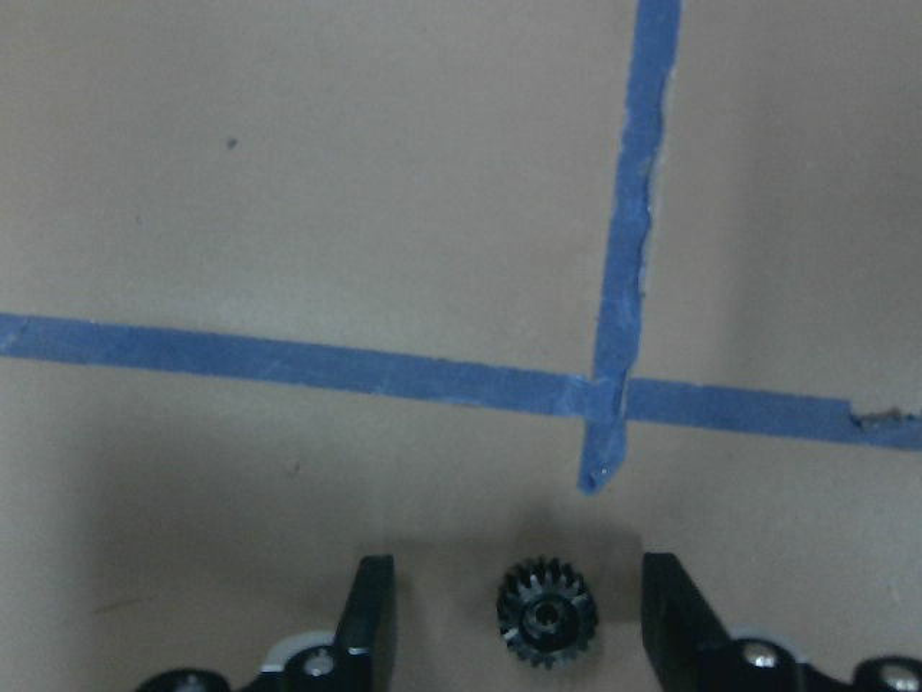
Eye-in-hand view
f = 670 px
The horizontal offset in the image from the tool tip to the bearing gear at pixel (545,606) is 0.6 cm right.
